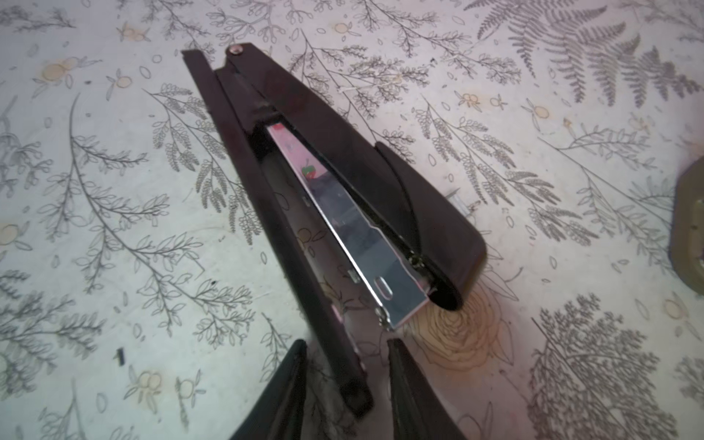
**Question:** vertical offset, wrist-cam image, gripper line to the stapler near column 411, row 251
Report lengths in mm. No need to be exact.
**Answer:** up 36 millimetres

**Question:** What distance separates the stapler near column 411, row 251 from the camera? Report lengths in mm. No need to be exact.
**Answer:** about 90 millimetres

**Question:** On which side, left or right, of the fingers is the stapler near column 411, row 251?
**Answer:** right

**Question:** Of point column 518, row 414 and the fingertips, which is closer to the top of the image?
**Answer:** the fingertips

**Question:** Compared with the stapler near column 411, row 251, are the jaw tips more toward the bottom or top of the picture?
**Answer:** bottom

